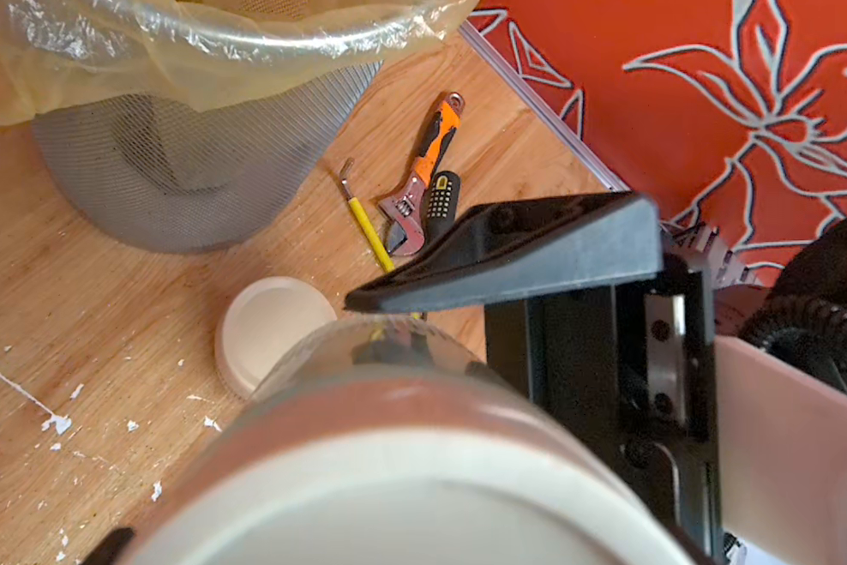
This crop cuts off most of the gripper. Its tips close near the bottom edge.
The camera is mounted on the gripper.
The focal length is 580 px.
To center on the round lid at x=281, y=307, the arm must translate left.
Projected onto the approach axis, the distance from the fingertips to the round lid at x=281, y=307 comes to 267 mm.
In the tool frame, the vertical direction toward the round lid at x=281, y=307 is down.
